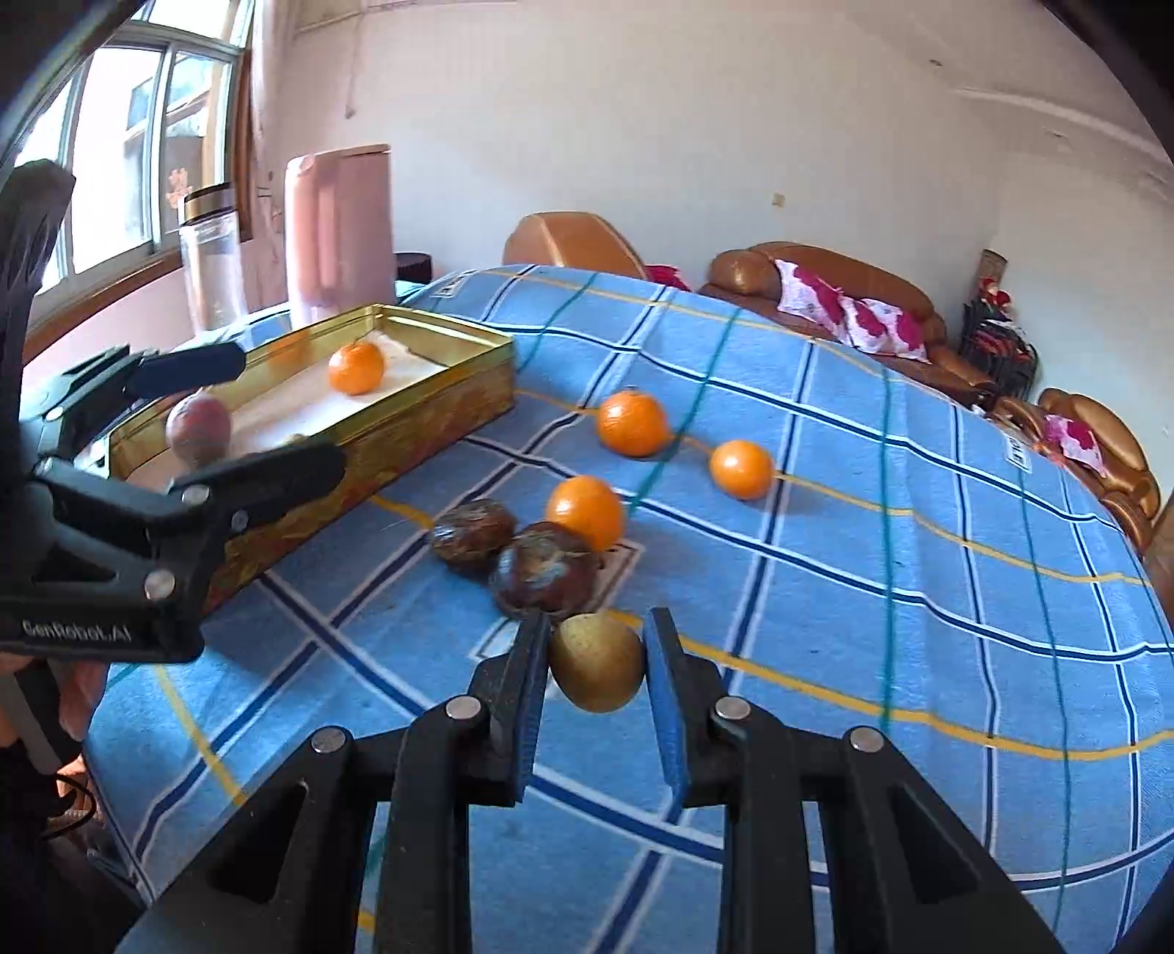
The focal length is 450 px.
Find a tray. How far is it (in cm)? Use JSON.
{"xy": [397, 425], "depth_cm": 23.3}
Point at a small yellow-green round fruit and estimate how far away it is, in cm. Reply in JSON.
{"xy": [596, 657], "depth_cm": 10.7}
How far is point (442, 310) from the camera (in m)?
0.44
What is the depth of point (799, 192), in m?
2.13
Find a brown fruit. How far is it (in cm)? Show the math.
Location: (548, 568)
Endpoints: (498, 556), (592, 591)
Apparent size = √((592 - 498)² + (591 - 556)²) = 100 px
True size ≈ 4.1 cm
Depth = focal length × true size / apparent size = 450 × 4.1 / 100 = 18.4 cm
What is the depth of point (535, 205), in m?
2.04
